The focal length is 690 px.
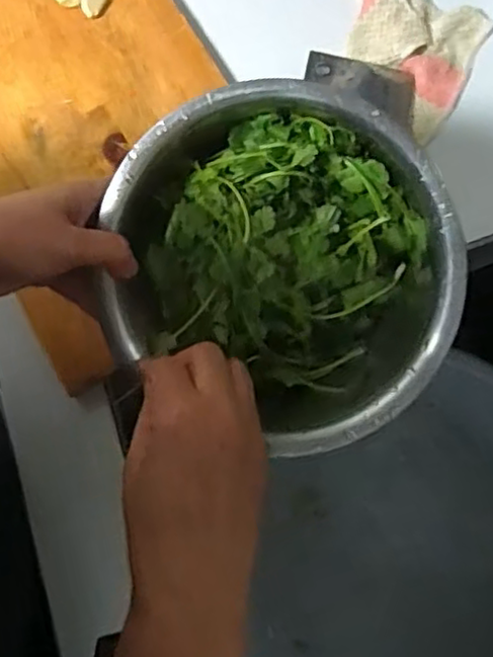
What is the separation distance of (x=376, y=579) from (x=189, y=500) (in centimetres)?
47.4

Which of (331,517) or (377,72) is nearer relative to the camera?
(377,72)

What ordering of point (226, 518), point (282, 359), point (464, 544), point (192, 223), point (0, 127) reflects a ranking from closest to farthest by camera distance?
point (226, 518)
point (192, 223)
point (282, 359)
point (0, 127)
point (464, 544)

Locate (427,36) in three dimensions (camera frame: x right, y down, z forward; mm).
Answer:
(165, -264, 587)

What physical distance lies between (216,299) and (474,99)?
361 mm

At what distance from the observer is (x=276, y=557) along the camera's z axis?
0.76m

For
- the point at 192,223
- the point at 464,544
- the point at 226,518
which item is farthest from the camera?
the point at 464,544

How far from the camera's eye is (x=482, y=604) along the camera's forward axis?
0.74 meters

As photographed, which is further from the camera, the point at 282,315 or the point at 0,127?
the point at 0,127

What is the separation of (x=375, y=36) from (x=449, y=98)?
0.292 feet

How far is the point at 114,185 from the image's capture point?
404mm

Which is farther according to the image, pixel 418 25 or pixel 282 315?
pixel 418 25

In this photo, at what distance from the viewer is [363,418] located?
1.375 ft

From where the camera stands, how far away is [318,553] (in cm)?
75.6

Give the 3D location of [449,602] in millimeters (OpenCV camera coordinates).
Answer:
(197, 256, 743)

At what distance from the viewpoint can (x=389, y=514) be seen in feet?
2.46

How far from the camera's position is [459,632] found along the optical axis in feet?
2.43

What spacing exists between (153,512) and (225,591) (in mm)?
47

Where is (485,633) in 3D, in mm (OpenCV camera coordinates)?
(227, 280, 735)

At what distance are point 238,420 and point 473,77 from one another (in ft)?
1.46

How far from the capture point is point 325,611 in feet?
2.48

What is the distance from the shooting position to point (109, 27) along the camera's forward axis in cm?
58.7

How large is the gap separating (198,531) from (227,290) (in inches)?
5.82
